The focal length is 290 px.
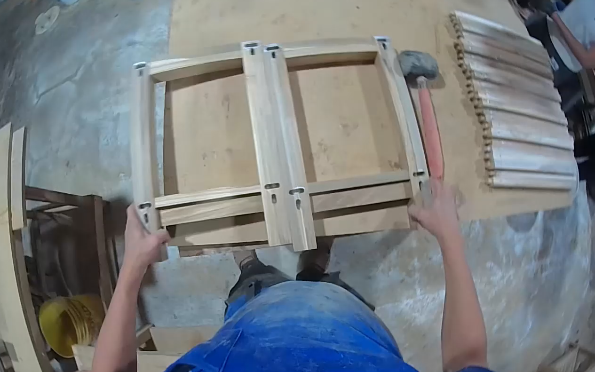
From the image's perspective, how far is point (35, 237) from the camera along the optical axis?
47.46 inches

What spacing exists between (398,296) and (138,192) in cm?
131.4

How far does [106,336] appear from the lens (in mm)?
346

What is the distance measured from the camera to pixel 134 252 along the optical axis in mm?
448

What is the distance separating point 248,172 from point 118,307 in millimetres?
375

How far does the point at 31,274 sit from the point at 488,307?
9.007 ft

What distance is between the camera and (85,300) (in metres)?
1.186

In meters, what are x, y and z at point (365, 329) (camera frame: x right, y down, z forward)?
(0.093, 0.187, 0.342)

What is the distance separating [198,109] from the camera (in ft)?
2.037

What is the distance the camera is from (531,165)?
0.593m

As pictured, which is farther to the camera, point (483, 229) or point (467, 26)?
point (483, 229)

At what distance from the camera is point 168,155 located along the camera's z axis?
604 mm

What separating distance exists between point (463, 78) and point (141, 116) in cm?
79.8

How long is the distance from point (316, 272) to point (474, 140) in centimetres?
93.6

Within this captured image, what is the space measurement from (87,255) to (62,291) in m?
0.327

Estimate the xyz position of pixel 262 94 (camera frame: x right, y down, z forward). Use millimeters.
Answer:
(-72, -192, 583)

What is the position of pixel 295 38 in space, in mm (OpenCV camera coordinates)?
(0, -368, 654)

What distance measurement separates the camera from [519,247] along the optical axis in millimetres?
1399

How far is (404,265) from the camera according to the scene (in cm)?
137.6
